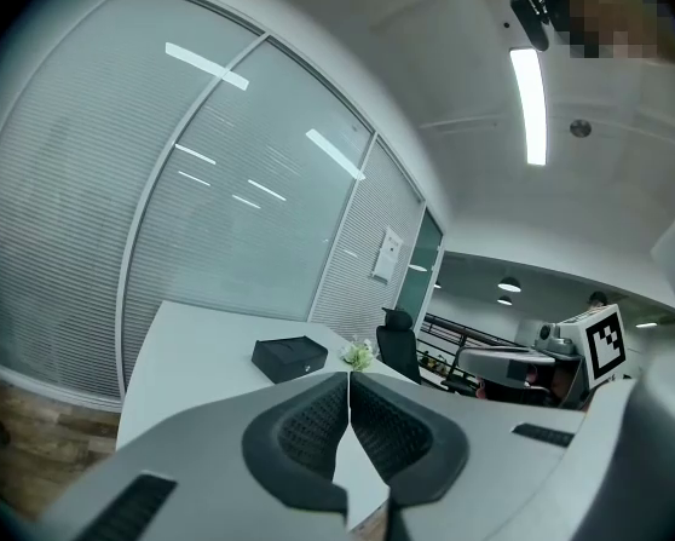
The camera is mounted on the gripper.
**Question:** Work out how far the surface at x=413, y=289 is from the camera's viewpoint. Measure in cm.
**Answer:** 259.9 centimeters

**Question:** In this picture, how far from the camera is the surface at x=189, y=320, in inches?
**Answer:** 26.0 inches

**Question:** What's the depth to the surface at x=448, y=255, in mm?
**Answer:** 3599 millimeters

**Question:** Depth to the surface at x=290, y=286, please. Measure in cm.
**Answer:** 121.9 centimeters

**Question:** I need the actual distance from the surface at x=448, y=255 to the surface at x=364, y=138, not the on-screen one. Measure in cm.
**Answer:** 319.4 centimeters

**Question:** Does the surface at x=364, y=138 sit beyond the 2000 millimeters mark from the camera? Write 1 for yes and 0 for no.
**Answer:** 0

